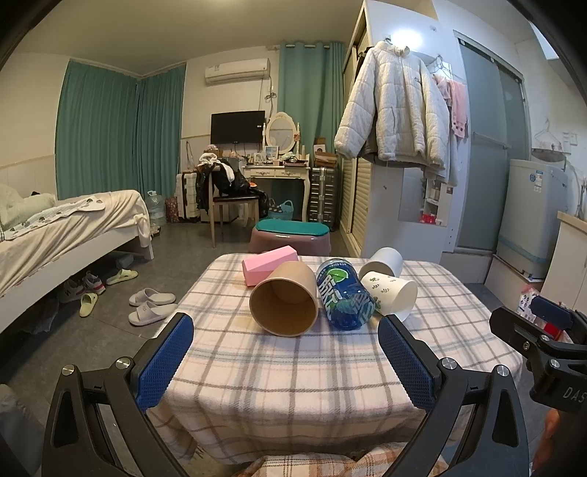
### Check whether the width of the blue bottle located at x=349, y=305 is under 4.5 inches. (Y/N)
Y

### the blue bottle located at x=349, y=305 vs the brown paper cup located at x=284, y=302, which is further away
Tell me briefly.
The brown paper cup is more distant.

